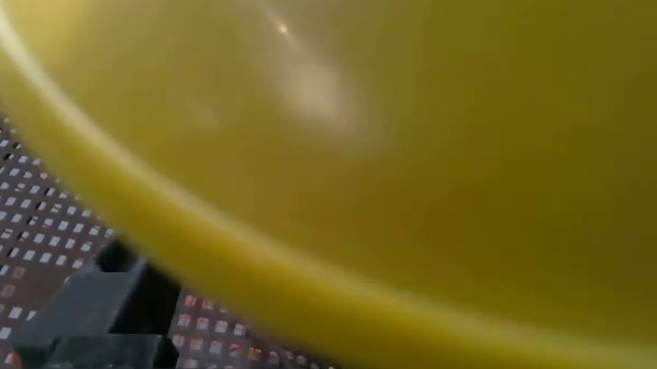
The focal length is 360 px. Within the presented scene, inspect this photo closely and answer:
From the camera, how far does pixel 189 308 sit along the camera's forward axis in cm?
21.1

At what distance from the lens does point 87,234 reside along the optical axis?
22.8 centimetres

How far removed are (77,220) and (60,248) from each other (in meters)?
0.02

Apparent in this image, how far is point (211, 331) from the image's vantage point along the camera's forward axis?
205 millimetres

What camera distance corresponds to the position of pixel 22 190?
0.781 feet

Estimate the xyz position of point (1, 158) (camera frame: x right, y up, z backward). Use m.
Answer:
(-0.225, 0.018, -0.249)

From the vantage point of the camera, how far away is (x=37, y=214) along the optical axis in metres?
0.23

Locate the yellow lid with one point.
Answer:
[413,147]

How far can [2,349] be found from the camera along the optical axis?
197 millimetres

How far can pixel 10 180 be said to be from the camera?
0.24 metres

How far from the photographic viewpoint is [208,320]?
209mm

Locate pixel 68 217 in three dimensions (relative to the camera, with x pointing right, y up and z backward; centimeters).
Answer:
(-16.6, -2.2, -23.2)
